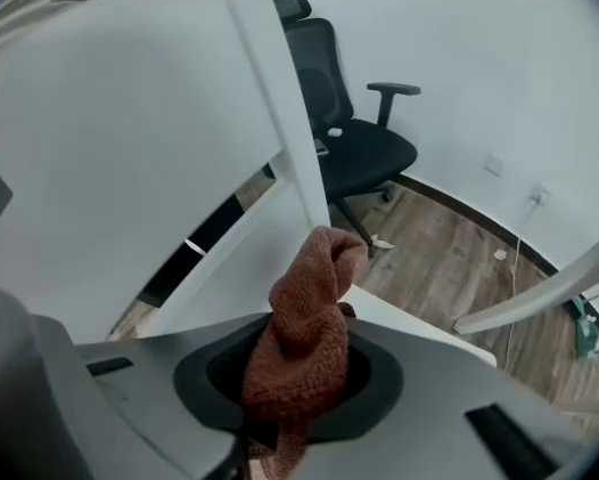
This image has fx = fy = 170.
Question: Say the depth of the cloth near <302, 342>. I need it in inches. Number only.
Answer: 3.1

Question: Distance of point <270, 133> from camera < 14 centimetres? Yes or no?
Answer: yes

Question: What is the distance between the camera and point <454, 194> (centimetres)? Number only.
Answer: 74.8

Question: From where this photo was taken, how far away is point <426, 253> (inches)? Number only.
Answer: 29.1

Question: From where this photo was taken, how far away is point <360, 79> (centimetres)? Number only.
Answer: 61.2

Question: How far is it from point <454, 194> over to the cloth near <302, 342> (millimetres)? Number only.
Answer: 1138

